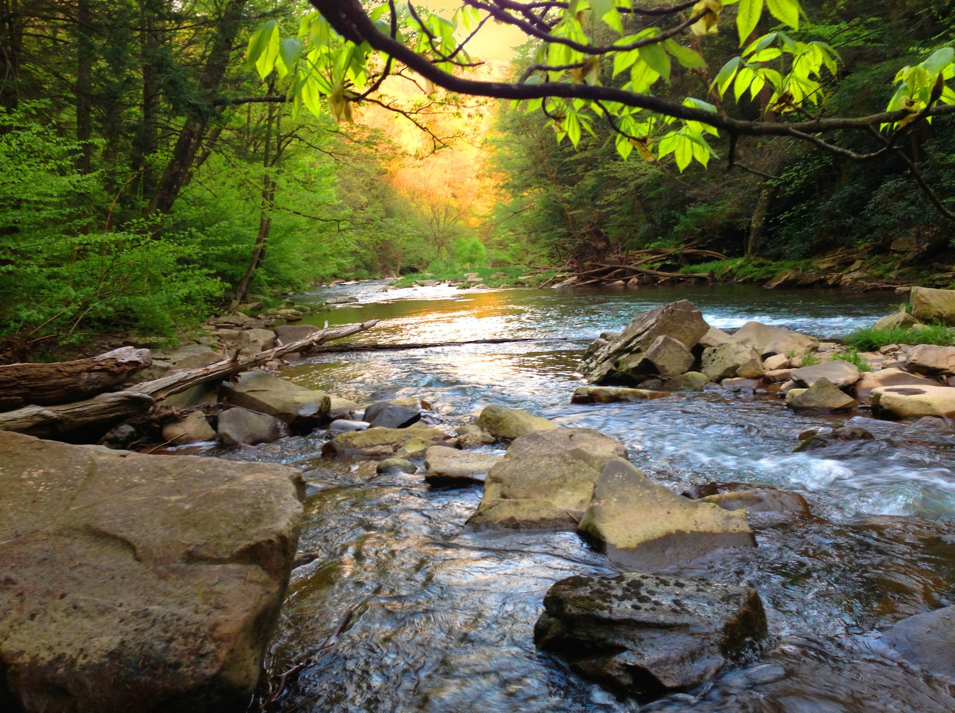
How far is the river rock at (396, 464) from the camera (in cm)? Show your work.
Endpoints: (377, 466), (416, 467)
True size ~ 34.1 cm
Apparent size = sqrt((416 - 377)**2 + (467 - 466)**2) = 39 px
Focal length ~ 580 px
Depth = focal length * true size / apparent size = 580 * 34.1 / 39 = 507.1 cm
